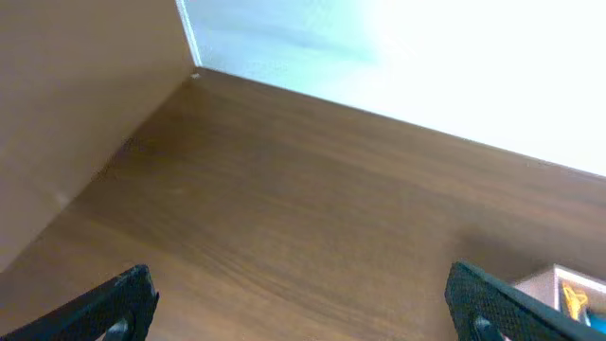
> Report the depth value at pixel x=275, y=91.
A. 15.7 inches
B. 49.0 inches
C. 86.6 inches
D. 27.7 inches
D.
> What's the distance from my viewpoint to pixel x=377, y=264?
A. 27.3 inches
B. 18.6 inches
B.
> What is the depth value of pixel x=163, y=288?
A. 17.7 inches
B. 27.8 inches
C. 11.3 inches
A.
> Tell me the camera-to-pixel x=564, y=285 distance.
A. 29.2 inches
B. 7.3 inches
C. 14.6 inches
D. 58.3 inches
C.
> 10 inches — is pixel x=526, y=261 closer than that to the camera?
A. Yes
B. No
B.
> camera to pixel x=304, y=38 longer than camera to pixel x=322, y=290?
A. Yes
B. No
A.
